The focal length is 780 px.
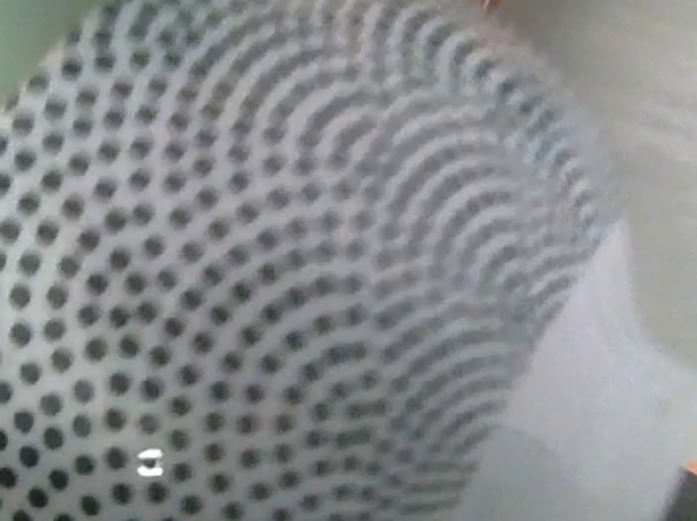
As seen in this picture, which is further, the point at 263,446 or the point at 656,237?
the point at 656,237

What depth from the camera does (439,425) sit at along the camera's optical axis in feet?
0.215

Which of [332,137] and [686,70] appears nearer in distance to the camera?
[332,137]

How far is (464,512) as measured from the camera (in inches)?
2.69

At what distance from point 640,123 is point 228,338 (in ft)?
0.304

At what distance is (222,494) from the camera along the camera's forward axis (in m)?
0.062

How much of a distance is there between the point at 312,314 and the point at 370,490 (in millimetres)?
15

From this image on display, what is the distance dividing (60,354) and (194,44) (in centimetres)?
2.7

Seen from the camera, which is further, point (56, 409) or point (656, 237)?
point (656, 237)

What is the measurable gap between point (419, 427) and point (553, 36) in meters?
0.098

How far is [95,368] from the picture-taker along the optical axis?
5.9 centimetres

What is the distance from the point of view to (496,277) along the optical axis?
0.067 m

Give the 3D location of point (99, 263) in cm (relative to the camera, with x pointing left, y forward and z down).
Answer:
(1.9, 5.9, 0.0)

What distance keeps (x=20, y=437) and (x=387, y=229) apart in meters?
0.033

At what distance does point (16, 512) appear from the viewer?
2.37 inches

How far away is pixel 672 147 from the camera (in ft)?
0.420

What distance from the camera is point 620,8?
136 mm

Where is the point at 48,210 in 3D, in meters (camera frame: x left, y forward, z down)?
(0.023, 0.058, -0.004)

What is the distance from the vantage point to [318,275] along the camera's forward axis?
0.201 ft

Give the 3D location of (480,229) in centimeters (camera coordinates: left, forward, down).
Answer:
(-1.1, 6.6, -0.3)

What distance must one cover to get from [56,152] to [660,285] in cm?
10.1
